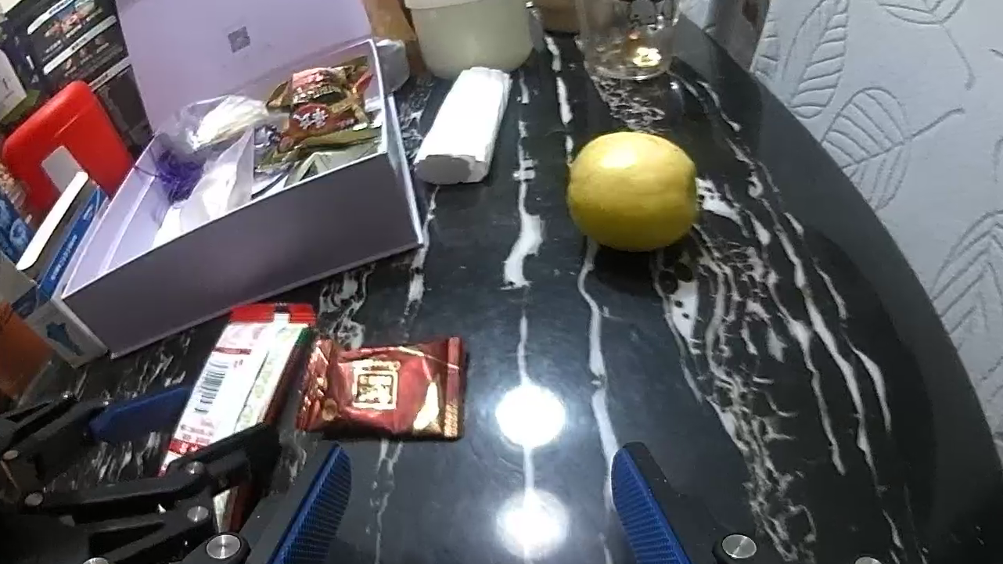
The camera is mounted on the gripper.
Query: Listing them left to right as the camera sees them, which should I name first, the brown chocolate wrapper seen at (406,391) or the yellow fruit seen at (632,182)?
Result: the brown chocolate wrapper
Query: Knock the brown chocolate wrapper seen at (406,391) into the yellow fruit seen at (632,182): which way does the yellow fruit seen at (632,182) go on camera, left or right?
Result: right
